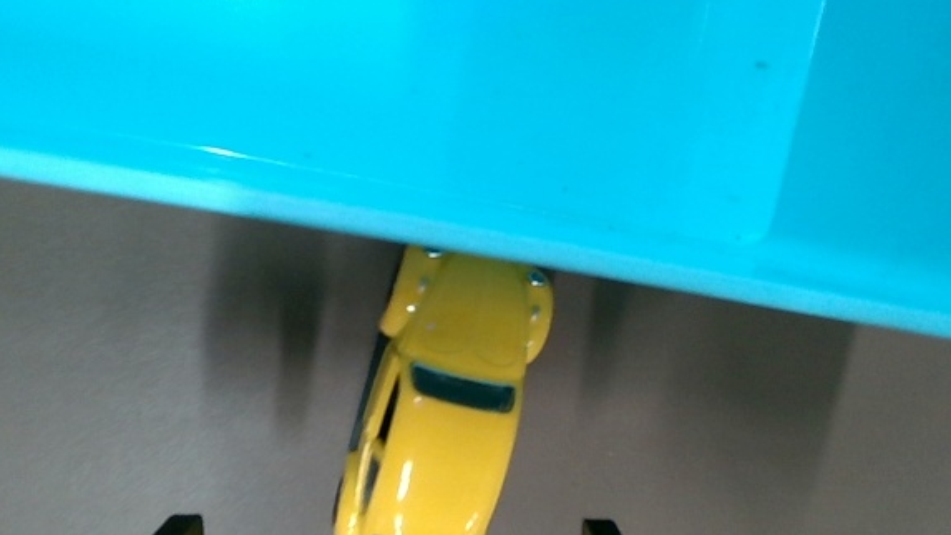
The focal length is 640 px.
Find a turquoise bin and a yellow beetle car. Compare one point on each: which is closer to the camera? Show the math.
Turquoise bin: pixel (704, 97), depth ≈ 20.7 cm
Yellow beetle car: pixel (467, 318), depth ≈ 17.8 cm
Comparison: 17.8 < 20.7
Answer: yellow beetle car
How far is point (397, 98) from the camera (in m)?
0.194
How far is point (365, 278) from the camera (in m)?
0.202
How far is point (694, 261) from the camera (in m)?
0.141
